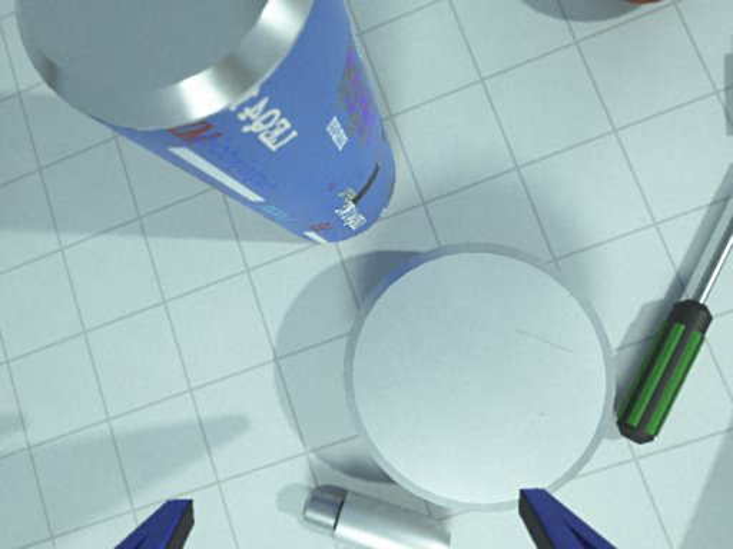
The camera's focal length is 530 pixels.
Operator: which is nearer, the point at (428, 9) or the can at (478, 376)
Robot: can at (478, 376)
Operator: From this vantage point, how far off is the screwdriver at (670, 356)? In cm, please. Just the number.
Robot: 18
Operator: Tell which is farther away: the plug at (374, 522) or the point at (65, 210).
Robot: point at (65, 210)
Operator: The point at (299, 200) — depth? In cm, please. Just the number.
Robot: 14
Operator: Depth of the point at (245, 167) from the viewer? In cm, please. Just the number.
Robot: 11
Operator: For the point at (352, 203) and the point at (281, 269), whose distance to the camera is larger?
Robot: point at (281, 269)
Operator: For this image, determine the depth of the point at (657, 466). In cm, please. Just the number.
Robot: 19
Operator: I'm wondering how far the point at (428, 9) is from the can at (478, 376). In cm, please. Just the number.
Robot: 15
